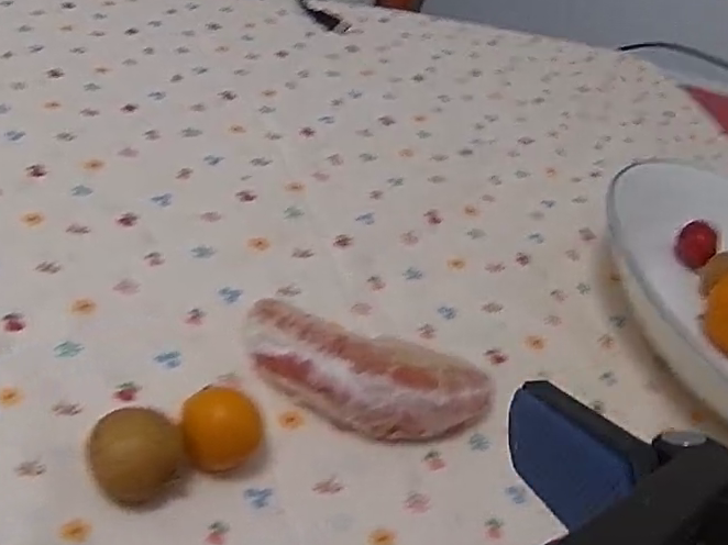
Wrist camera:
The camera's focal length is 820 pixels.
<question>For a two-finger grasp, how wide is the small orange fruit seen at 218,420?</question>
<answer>0.023 m.</answer>
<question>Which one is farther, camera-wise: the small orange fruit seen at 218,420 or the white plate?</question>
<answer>The white plate.</answer>
